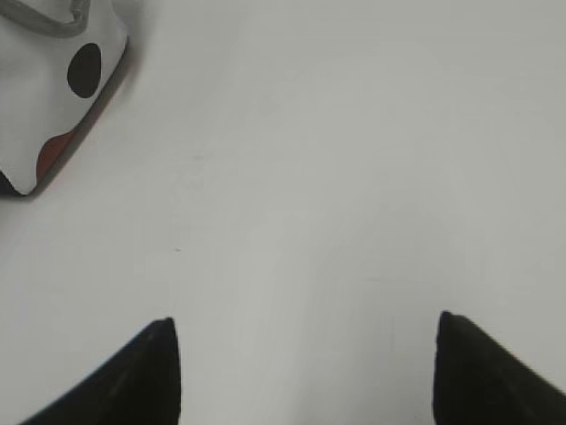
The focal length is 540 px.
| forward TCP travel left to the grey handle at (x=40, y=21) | 33.1 cm. |
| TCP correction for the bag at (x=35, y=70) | 19.9 cm to the left, 2.2 cm up. |
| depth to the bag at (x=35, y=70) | 41.3 cm. |
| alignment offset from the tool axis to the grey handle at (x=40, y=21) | 18.7 cm to the left, 5.7 cm up. |
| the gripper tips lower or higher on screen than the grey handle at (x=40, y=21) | Lower. |
